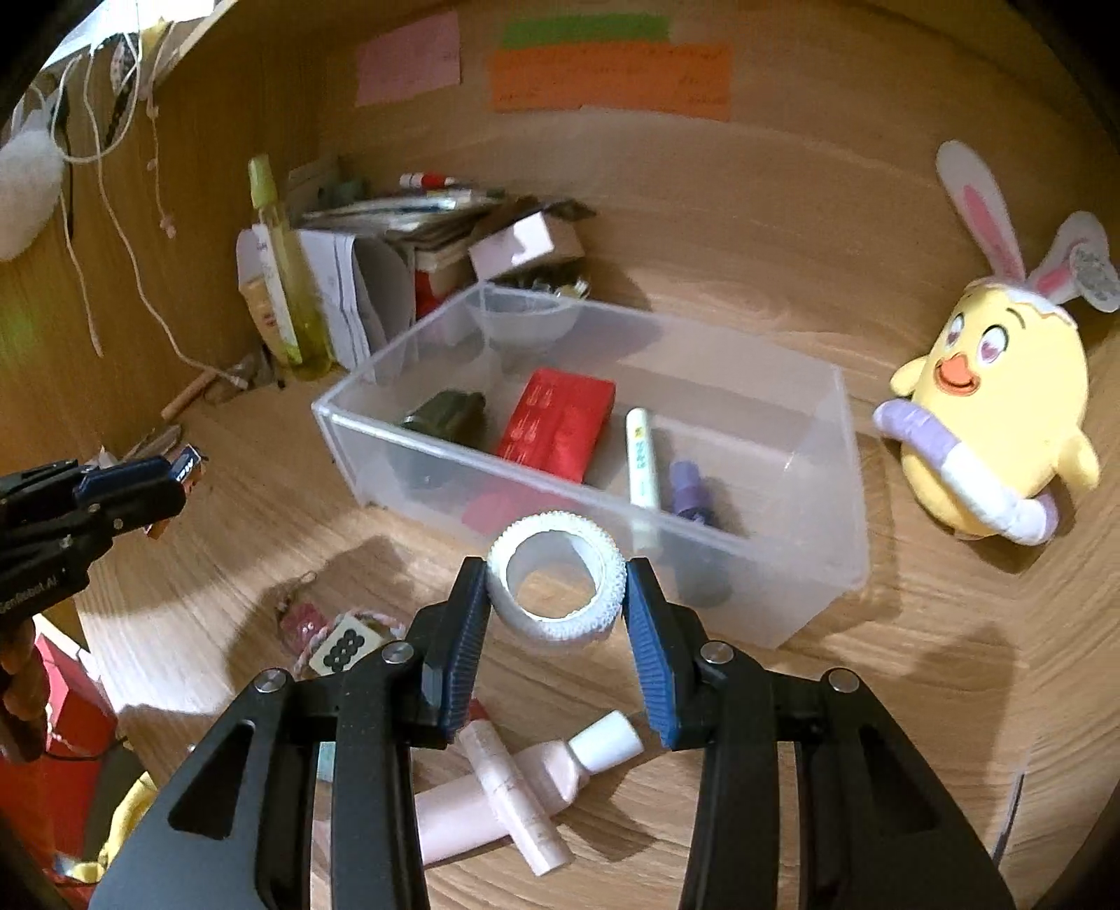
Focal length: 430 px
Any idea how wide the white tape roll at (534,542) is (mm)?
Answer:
About 37mm.
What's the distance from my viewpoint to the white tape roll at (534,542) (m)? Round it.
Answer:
0.12m from the camera.
